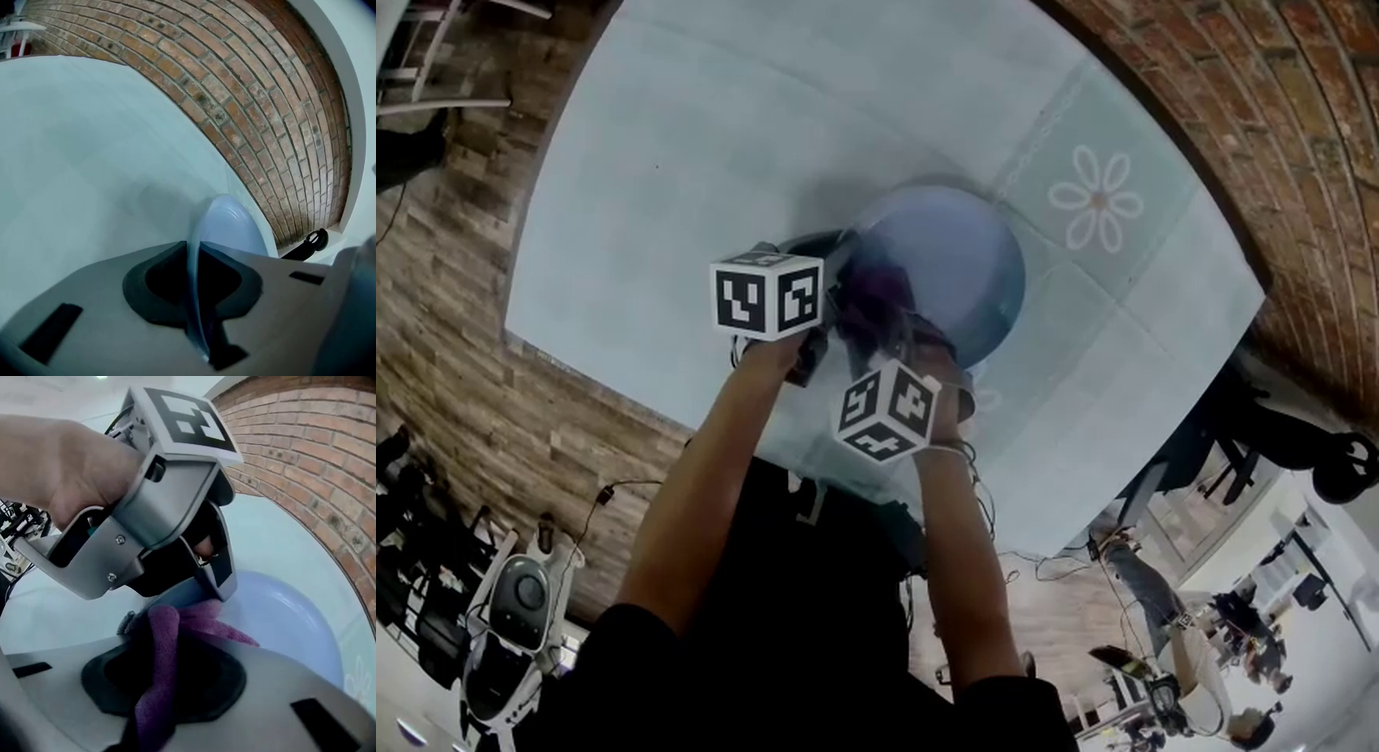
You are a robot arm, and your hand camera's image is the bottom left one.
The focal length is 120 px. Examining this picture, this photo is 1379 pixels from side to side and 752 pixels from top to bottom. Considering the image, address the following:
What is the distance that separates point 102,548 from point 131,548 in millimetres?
17

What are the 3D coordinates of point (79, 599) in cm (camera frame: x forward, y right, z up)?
(12.0, -13.6, -4.6)

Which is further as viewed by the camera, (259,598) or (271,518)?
(271,518)

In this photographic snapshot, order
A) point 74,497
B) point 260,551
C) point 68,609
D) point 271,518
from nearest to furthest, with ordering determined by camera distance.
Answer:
point 74,497, point 68,609, point 260,551, point 271,518

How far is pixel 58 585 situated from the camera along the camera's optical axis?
0.125 m

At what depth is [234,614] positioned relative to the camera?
0.133 m

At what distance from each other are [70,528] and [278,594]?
0.676 feet

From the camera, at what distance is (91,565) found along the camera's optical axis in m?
0.061

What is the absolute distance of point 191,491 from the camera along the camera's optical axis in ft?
0.200

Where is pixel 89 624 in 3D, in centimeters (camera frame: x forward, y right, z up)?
(10.4, -10.5, -6.8)

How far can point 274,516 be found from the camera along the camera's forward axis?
361 mm

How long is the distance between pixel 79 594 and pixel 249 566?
22.0cm

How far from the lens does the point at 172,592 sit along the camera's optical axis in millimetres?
115

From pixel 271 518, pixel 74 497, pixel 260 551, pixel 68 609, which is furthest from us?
pixel 271 518

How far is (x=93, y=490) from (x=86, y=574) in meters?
0.051

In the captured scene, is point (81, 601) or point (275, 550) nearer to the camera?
point (81, 601)

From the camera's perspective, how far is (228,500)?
0.271ft

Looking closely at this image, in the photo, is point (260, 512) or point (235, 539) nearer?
point (235, 539)

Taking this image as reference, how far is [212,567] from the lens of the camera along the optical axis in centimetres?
10.6

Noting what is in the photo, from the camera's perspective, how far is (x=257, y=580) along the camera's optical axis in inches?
5.44

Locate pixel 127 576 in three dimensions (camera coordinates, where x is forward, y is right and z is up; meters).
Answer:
(0.081, -0.042, -0.009)

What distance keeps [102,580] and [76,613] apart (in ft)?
0.326

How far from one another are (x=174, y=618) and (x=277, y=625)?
12.9 cm
